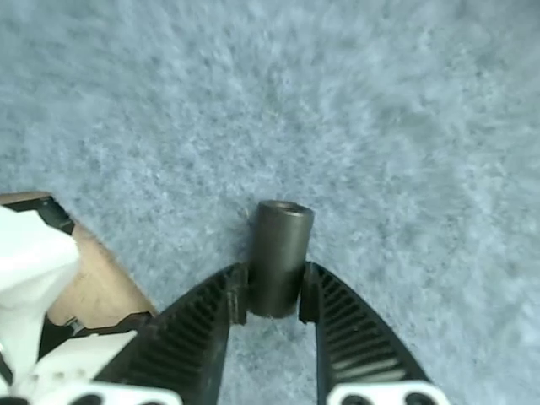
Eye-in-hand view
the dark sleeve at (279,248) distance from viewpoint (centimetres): 11.2
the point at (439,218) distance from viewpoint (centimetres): 12.3
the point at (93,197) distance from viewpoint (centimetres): 13.5
